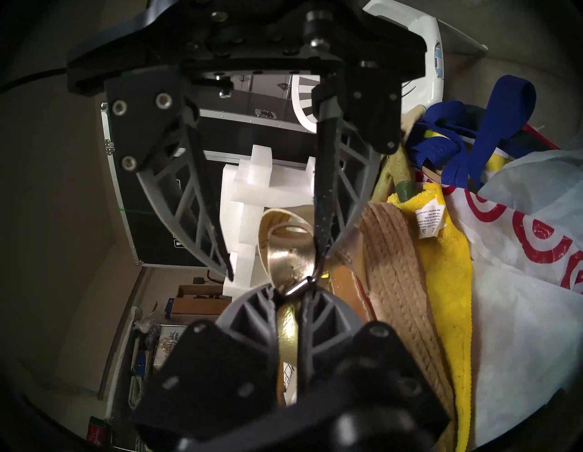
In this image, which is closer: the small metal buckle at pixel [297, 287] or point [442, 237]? the small metal buckle at pixel [297, 287]
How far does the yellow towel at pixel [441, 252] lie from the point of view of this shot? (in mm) about 169 millimetres
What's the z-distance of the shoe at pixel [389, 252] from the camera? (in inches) about 6.1 inches
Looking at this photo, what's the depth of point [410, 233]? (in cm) about 16.7 centimetres
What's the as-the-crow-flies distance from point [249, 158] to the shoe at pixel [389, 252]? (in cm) about 108.0 centimetres
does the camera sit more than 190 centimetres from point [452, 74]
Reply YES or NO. NO
